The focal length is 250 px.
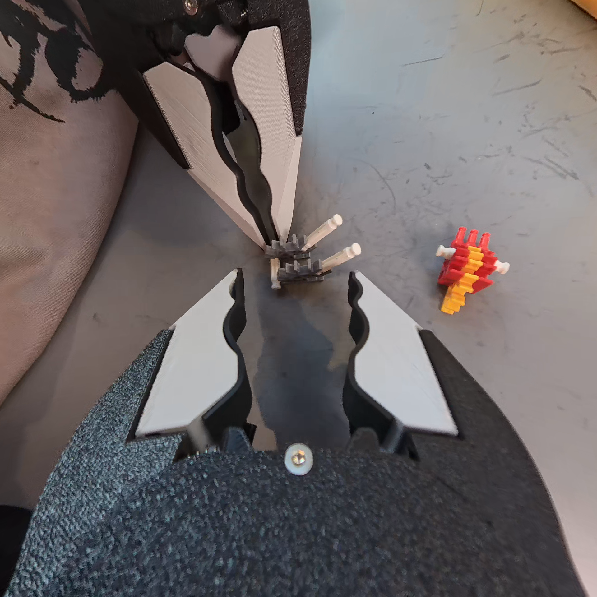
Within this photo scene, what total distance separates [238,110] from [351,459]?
249 mm

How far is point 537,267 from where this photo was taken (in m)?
0.139

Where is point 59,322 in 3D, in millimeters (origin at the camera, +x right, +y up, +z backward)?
(-186, -19, -195)

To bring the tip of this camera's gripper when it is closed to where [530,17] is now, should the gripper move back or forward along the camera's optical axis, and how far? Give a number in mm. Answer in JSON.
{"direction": "forward", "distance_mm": 26}

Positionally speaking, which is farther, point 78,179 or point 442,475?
point 78,179

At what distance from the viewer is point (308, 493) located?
4.7 cm

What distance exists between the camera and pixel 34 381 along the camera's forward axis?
18.6 cm

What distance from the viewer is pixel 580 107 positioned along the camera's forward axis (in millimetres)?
156

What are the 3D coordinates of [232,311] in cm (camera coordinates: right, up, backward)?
(-2.7, -0.5, -10.1)

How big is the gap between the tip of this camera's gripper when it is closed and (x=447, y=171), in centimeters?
11.9

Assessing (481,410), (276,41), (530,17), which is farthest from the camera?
(530,17)

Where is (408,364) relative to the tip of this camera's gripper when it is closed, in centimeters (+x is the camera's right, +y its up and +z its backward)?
(3.4, -3.5, 7.4)

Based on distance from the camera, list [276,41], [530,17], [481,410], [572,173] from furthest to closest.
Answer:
[530,17] → [572,173] → [276,41] → [481,410]

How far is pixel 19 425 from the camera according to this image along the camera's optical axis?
17.9 centimetres

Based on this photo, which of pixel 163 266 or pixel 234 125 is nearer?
pixel 234 125

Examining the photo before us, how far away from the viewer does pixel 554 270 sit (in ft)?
0.448

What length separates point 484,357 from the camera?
13.3 centimetres

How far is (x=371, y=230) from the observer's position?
0.164 m

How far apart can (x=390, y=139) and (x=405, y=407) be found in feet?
0.603

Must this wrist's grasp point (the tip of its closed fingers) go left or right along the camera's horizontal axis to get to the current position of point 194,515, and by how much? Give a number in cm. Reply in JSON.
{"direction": "left", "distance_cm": 1.8}

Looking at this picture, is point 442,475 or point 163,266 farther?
point 163,266

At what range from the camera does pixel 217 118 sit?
0.129m

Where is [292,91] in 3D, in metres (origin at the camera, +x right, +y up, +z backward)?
(-0.003, 0.097, -0.118)

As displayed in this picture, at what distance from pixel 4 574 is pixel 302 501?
0.717 feet

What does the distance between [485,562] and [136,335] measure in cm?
20.2

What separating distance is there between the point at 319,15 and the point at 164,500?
0.343 m

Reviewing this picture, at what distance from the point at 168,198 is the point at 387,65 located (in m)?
0.202
